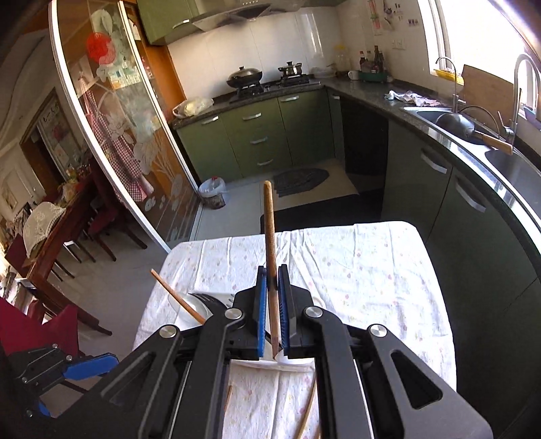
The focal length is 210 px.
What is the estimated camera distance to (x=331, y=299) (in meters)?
0.32

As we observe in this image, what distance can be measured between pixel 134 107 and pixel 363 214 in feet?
5.68

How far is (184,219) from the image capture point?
1.54 metres

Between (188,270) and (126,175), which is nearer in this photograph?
(188,270)

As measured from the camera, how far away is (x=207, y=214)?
71.95 inches

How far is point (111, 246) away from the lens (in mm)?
1916

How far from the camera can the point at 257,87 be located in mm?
1531

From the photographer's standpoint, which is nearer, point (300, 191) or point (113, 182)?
point (113, 182)

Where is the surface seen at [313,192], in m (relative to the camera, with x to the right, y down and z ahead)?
(0.367, -0.246, 1.670)

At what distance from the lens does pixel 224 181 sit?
195.0 centimetres

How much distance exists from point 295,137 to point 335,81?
616 millimetres

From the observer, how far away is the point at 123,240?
190.4cm

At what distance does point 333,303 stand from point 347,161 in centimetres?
143.7

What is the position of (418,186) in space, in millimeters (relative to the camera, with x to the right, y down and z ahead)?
(571, -138, 637)

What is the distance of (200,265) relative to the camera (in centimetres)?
44.4

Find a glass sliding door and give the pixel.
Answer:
(112, 135)

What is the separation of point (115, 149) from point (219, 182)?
1019 mm
